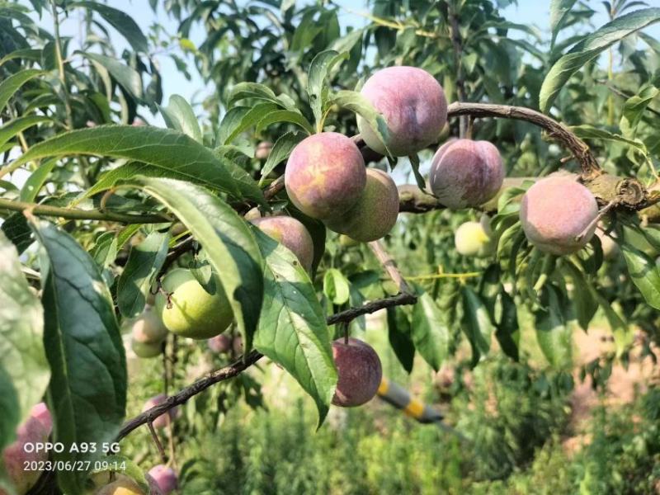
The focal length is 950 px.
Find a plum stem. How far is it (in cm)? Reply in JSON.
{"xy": [157, 441], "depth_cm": 54.8}
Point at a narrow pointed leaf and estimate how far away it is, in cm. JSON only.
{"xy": [141, 150], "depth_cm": 45.2}
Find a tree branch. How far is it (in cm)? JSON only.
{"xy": [248, 363], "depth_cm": 52.5}
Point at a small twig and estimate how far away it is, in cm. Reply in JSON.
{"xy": [445, 275], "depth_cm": 92.1}
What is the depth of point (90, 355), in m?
0.41
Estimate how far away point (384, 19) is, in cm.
113.0
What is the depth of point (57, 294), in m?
0.41
